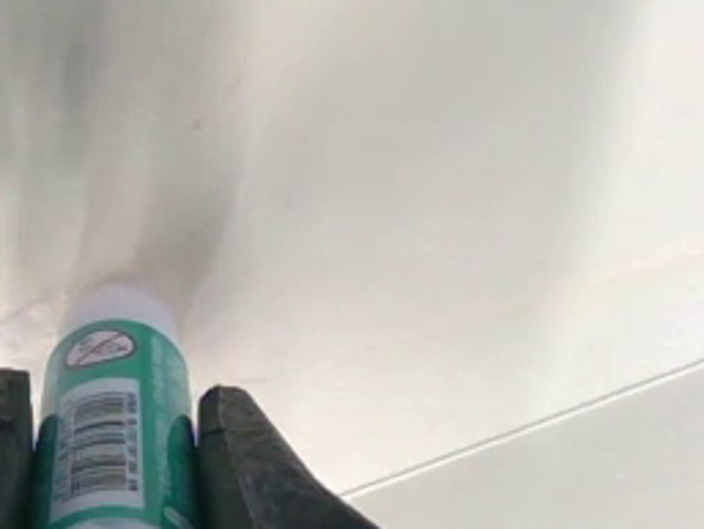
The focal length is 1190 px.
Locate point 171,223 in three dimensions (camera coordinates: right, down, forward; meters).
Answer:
(-0.026, -0.006, 0.167)

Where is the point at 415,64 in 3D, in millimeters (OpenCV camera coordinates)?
(8, -26, 160)

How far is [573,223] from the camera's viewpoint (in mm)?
170

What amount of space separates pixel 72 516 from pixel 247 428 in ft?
0.07

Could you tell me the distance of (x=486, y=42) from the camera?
0.524 feet

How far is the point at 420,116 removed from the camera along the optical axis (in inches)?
6.41

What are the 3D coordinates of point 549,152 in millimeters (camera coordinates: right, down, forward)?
(25, -15, 166)

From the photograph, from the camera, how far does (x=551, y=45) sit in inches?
6.30

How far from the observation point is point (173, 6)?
0.15 m

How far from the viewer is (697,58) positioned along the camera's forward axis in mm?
162

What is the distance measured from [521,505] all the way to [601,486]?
0.039ft

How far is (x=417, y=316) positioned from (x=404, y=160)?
23mm

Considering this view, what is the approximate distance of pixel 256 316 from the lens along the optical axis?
6.81 inches

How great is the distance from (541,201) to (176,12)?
56 millimetres

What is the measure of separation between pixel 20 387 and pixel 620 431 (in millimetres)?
91

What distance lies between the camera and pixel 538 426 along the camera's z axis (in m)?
0.18

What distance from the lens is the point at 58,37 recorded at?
0.16 m
